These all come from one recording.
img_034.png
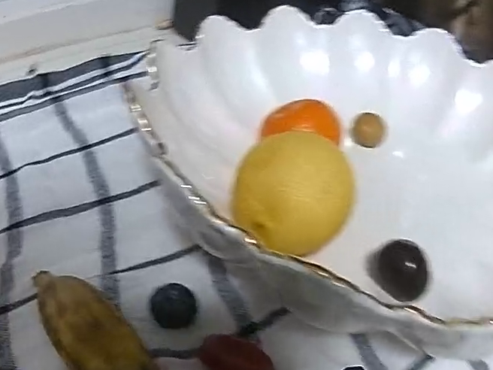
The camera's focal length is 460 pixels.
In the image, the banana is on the left.
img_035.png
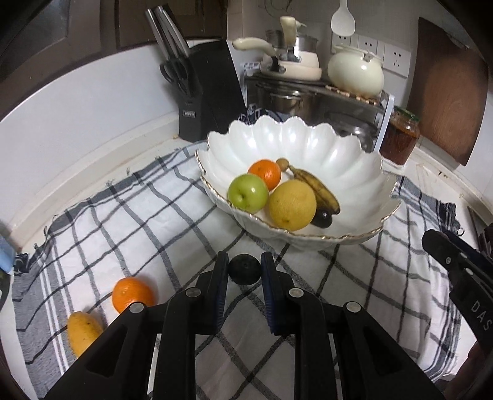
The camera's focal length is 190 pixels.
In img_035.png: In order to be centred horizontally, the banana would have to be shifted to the left.
